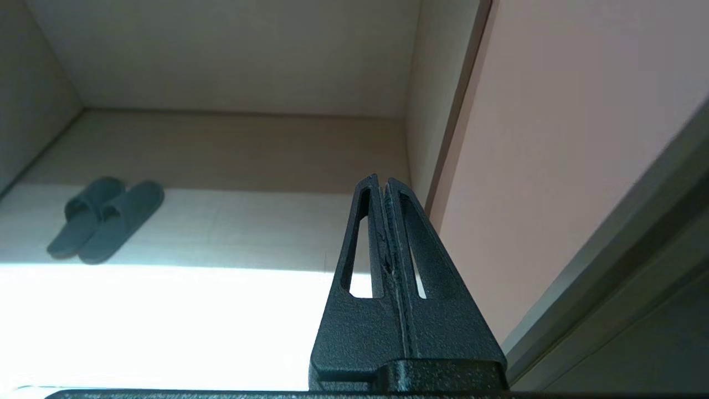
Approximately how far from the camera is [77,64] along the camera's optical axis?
116.2cm

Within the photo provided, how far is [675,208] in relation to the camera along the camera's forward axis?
21.3cm

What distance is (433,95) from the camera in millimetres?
823

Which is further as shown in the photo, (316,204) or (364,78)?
(364,78)

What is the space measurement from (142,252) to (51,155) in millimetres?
541

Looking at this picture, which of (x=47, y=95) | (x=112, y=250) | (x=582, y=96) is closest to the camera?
(x=582, y=96)

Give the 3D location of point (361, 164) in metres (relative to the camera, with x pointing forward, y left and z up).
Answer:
(1.126, -0.016, 0.112)

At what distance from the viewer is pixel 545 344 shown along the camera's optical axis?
1.171ft

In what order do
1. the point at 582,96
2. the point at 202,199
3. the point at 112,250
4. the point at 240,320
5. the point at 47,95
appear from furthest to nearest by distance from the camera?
the point at 47,95 → the point at 202,199 → the point at 112,250 → the point at 240,320 → the point at 582,96

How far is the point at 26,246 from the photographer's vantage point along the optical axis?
2.946 ft

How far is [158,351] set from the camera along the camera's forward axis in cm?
74.5

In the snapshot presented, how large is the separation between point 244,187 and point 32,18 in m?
0.809

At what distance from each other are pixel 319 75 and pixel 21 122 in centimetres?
88.9

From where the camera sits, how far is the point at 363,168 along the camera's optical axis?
111.3cm

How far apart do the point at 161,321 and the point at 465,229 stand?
2.220ft

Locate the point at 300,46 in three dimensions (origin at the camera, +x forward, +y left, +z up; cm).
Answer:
(111.2, 17.3, 48.0)

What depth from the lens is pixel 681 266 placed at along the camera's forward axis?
237 millimetres

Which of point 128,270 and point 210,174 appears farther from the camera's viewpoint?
point 210,174

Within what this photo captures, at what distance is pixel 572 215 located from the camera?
32.2 centimetres

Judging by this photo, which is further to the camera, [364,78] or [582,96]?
[364,78]

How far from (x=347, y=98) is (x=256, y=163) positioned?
38.9cm

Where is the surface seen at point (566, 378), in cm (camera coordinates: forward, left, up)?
(36.5, -21.7, -18.3)

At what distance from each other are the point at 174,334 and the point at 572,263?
779 mm
